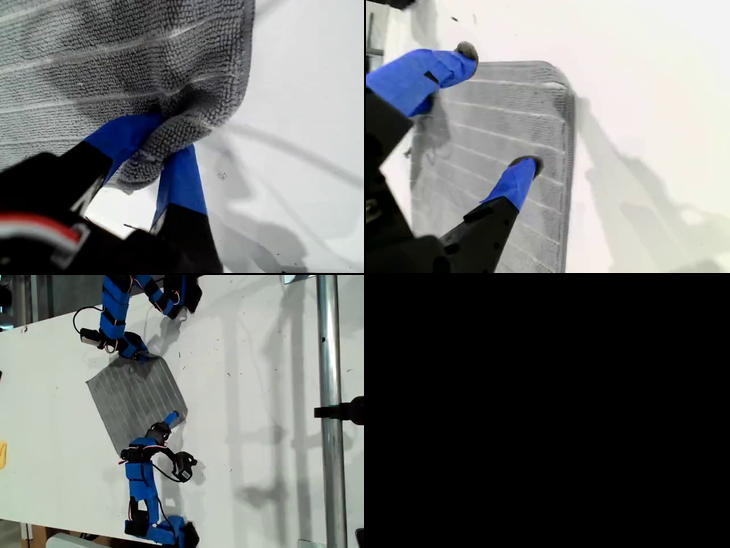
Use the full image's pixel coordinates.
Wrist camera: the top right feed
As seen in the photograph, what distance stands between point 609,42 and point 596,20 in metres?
0.019

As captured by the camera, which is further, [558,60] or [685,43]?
[558,60]

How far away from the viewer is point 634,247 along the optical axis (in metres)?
0.170

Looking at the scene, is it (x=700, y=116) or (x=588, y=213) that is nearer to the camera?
(x=700, y=116)

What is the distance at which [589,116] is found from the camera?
18.7 centimetres

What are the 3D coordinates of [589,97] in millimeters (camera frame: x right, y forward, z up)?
(28, 187, 28)

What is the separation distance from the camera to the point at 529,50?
223 millimetres

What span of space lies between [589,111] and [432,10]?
0.953 ft

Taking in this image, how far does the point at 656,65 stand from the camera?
0.507ft

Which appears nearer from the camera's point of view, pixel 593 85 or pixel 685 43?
pixel 685 43

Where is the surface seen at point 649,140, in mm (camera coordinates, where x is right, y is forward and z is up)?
(62, 160, -3)

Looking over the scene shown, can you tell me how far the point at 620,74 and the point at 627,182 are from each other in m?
0.072

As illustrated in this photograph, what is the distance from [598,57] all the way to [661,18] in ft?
0.145

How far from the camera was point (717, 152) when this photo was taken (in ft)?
0.447

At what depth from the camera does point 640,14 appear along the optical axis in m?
0.159

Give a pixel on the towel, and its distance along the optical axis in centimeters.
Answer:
[507, 119], 23.4 centimeters

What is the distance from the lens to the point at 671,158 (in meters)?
0.152

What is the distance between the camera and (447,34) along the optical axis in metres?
0.323
